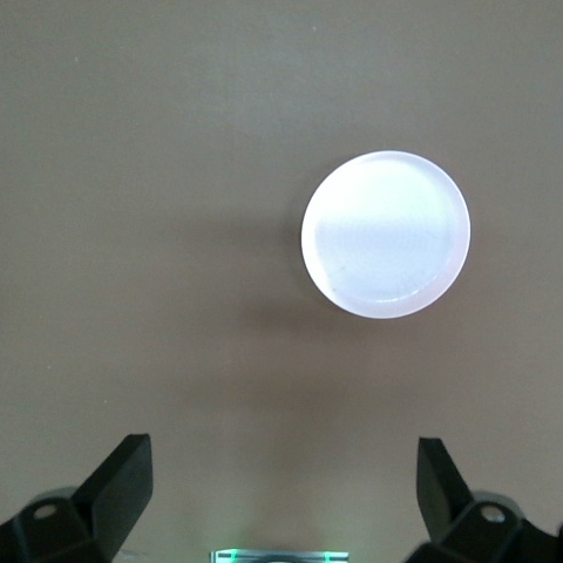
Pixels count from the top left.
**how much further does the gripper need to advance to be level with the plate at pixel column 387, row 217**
roughly 35.5 cm

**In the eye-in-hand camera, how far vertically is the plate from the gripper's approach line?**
up: 9.3 cm

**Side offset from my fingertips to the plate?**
right: 9.1 cm

